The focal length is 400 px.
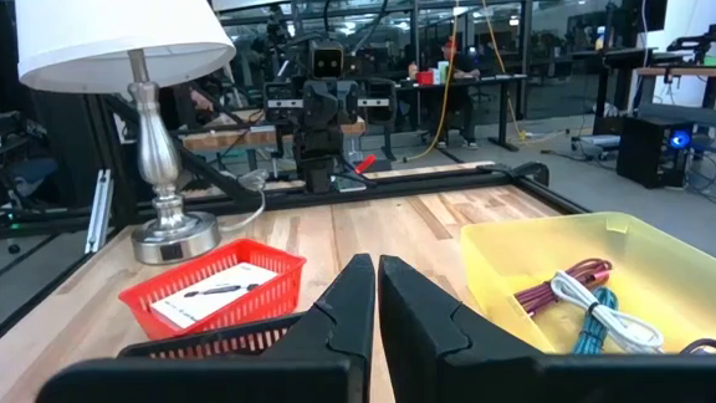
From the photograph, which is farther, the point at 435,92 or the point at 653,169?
the point at 435,92

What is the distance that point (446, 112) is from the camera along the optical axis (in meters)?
4.631

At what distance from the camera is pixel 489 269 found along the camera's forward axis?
0.369 metres

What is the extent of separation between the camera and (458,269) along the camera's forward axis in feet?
1.619

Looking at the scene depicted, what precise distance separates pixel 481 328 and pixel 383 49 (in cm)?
467.9

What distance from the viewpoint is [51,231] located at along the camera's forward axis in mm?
731

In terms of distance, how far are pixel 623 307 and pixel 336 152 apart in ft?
1.631

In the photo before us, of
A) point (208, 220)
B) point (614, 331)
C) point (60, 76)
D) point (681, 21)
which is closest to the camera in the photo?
point (614, 331)

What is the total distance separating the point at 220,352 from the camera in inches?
13.04

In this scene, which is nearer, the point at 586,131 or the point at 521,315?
the point at 521,315

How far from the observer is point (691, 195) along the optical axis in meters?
3.078

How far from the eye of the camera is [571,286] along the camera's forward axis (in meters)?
0.389

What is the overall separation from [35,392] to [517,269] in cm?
49.2

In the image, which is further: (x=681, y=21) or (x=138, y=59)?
(x=681, y=21)

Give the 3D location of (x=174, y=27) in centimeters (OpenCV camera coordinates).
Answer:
(-20.6, -19.5, 44.8)

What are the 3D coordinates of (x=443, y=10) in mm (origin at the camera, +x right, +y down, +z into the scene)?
(910, -2044, 4378)

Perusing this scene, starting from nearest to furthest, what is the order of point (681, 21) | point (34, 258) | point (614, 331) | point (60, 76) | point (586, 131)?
point (614, 331), point (60, 76), point (34, 258), point (681, 21), point (586, 131)

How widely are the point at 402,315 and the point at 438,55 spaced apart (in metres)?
4.818

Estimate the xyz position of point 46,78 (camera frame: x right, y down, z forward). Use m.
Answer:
(-0.378, -0.149, 0.475)

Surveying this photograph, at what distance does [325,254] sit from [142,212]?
1.318 feet

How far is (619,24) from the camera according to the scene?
427.5cm

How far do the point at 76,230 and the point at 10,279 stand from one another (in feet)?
8.837

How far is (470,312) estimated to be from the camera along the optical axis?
72 mm
